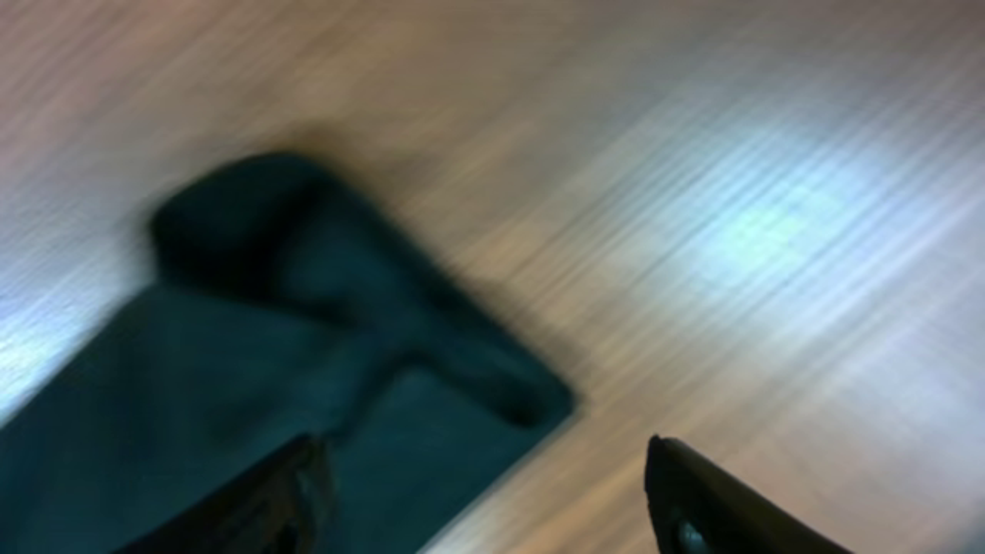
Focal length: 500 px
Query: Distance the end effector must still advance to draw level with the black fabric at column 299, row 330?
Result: About 8.1 cm.
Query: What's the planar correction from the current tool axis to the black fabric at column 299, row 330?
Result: Left: 6.7 cm, down: 2.0 cm.
